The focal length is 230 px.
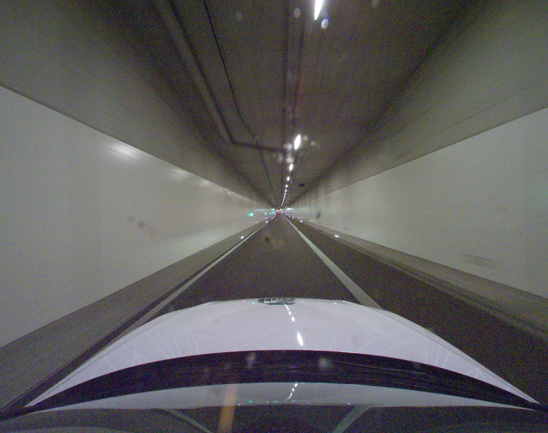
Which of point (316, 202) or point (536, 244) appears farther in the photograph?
point (316, 202)

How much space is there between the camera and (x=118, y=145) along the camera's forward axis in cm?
464

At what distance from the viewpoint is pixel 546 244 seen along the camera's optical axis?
368 cm

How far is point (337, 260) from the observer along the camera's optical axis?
720 centimetres

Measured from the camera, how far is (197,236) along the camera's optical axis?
891cm

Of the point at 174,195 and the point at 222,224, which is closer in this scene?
the point at 174,195

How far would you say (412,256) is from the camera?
7329 millimetres

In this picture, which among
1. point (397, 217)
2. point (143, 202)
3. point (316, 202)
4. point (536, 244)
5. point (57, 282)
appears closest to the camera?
point (57, 282)

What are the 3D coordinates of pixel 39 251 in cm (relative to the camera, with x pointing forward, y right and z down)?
(305, -315, 46)

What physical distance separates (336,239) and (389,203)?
436cm

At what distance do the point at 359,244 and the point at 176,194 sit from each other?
7970mm

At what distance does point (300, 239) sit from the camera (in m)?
12.9

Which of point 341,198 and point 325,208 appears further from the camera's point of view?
point 325,208

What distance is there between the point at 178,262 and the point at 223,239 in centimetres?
601

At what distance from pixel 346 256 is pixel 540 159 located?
5.04 metres

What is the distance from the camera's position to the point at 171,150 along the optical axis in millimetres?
6967

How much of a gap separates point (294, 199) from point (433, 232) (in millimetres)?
55866

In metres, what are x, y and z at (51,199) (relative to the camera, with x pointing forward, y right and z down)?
(3.24, -3.19, -0.24)

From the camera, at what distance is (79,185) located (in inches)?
146

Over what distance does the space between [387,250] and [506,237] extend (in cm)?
445

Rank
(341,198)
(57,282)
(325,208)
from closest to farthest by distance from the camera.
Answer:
(57,282)
(341,198)
(325,208)

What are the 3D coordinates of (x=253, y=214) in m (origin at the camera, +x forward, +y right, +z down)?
(27.96, -2.55, -0.29)

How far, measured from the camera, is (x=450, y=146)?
18.3 feet
